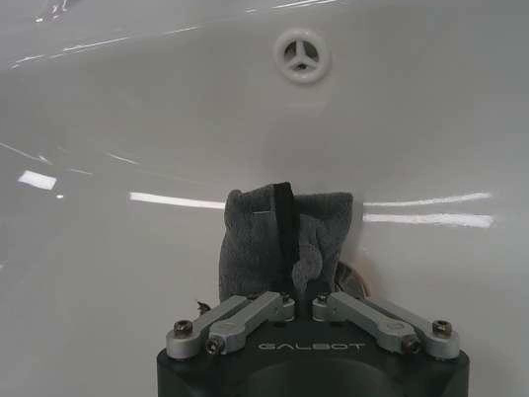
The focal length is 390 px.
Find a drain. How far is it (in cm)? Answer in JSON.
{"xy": [300, 52], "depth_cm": 18.7}
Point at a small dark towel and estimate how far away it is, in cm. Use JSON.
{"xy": [282, 241], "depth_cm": 18.3}
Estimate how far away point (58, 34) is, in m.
0.242
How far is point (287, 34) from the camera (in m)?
0.184
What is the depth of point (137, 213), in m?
0.259
